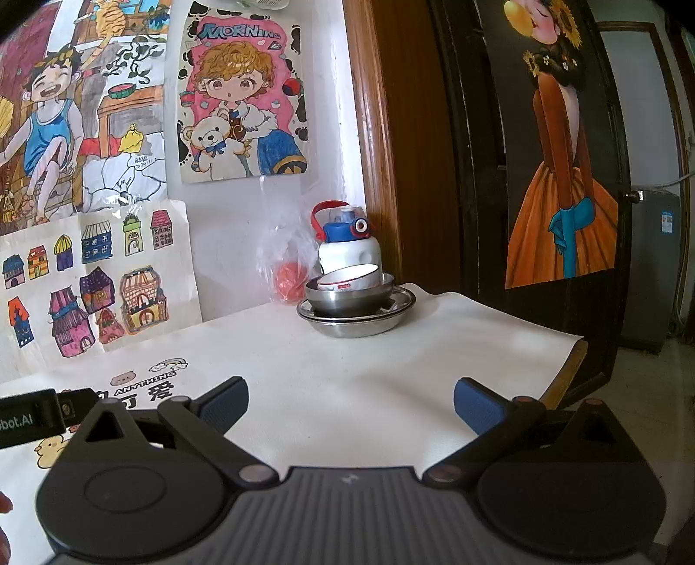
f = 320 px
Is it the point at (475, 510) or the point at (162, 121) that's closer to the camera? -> The point at (475, 510)
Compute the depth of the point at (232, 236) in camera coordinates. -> 53.7 cm
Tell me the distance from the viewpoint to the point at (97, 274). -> 39.3 cm
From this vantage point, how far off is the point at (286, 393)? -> 29.8 cm
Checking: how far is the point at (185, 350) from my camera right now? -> 41.6 cm
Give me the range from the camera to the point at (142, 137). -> 39.2 cm
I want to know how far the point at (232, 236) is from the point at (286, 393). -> 34.9 cm
